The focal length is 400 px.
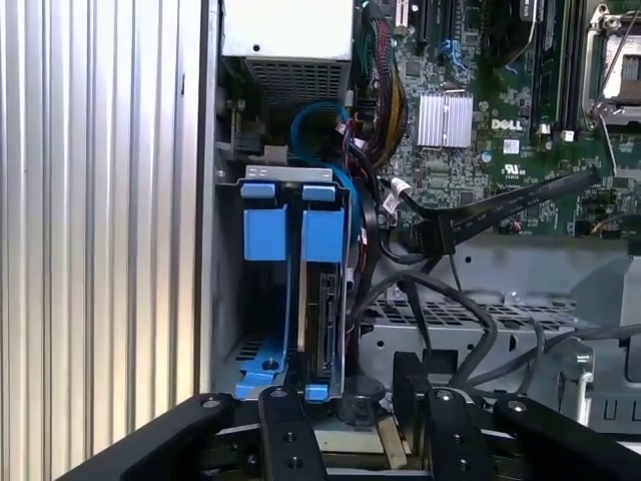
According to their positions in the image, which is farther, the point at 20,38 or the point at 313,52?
the point at 20,38

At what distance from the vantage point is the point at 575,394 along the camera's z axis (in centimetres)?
20.8

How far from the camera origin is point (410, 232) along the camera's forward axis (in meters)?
0.336

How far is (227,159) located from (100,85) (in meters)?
0.222

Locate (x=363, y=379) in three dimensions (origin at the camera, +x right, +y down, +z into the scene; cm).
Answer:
(2.6, 8.3, 24.6)

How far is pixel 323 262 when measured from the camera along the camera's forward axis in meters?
0.204

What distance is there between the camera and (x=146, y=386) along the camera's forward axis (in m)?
0.367

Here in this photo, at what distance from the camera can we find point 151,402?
368 millimetres

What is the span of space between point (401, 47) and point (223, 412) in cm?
31.8

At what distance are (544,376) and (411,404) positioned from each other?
16.7cm

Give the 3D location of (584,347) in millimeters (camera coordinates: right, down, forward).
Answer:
(140, 54, 208)

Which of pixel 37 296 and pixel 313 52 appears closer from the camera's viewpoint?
pixel 313 52

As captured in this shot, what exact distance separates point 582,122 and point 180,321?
39.0cm

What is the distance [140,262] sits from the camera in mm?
359

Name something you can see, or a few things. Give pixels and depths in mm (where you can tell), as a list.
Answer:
- disk [326, 312]: 211 mm
- black wire connector [438, 235]

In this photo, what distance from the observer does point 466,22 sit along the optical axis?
0.323 m

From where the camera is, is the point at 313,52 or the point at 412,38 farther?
the point at 412,38

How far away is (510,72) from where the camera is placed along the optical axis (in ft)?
1.070
